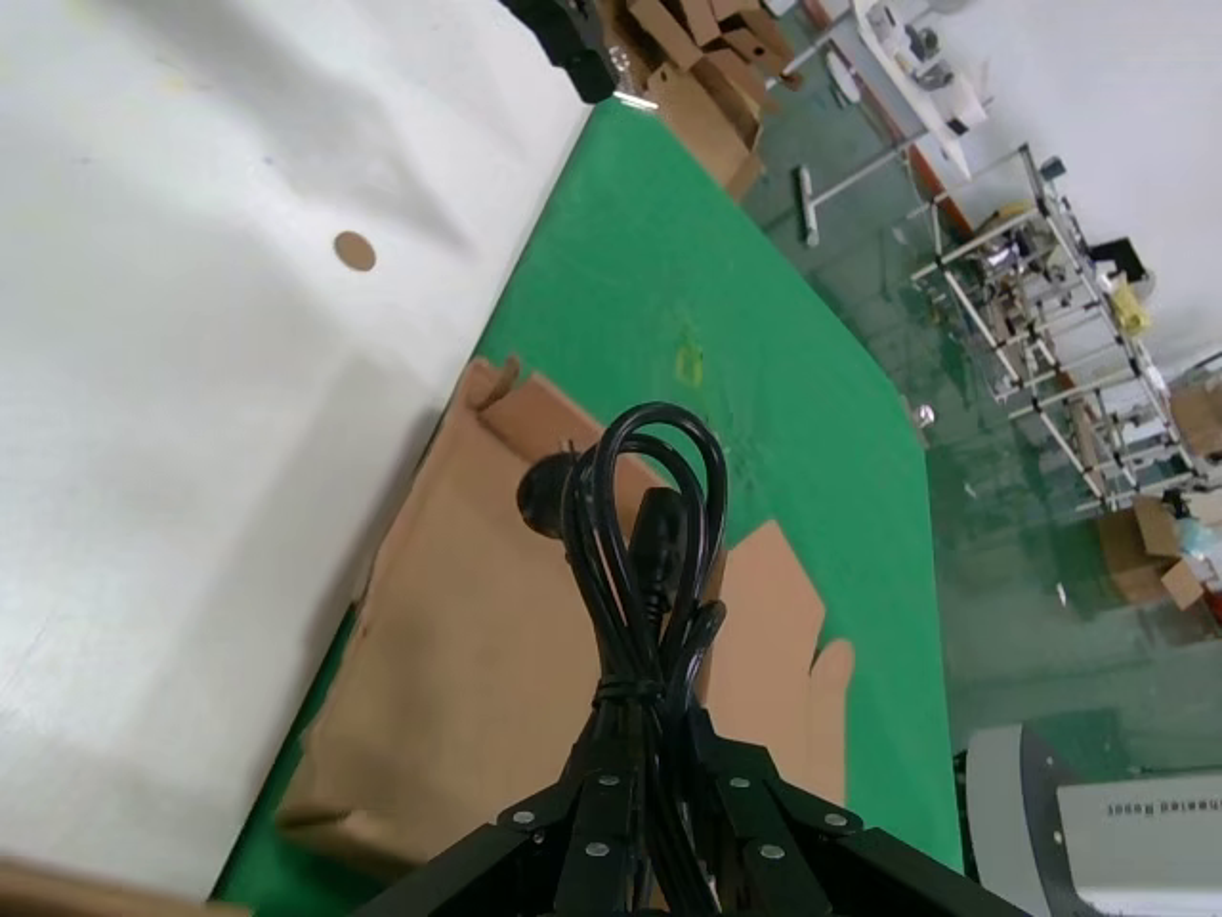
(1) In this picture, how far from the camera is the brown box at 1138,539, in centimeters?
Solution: About 466.6cm.
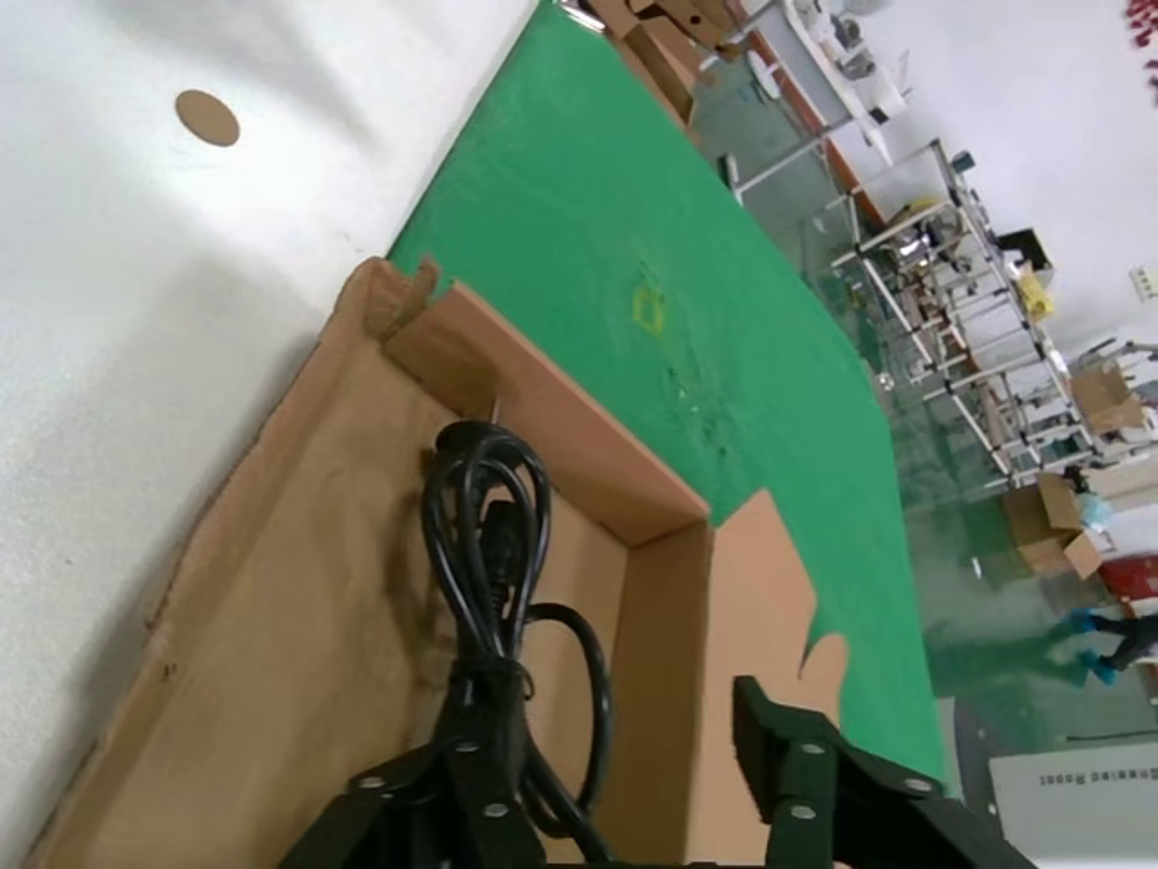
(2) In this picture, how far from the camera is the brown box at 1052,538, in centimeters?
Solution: About 458.2cm.
